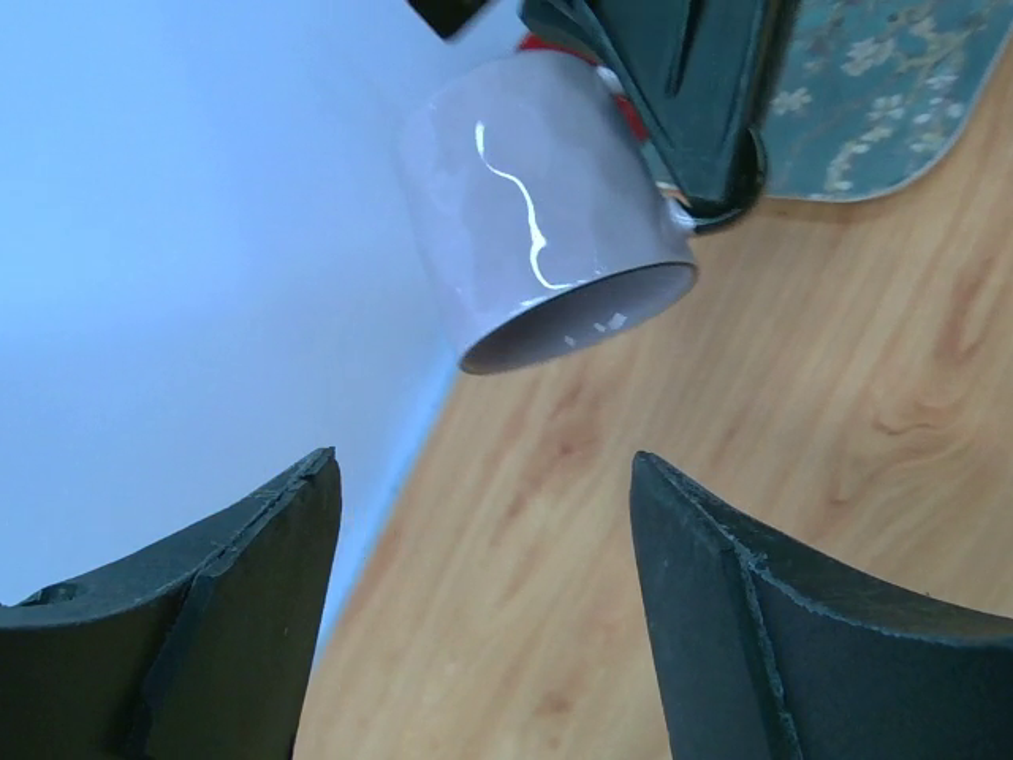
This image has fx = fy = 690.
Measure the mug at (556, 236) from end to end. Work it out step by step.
True span: about 10.2 cm
Opposite edges: (500, 59), (591, 344)
Apparent span = sqrt((591 - 500)^2 + (344 - 59)^2) = 299 px
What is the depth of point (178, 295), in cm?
48.3
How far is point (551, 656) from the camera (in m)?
0.415
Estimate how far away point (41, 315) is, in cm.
44.5
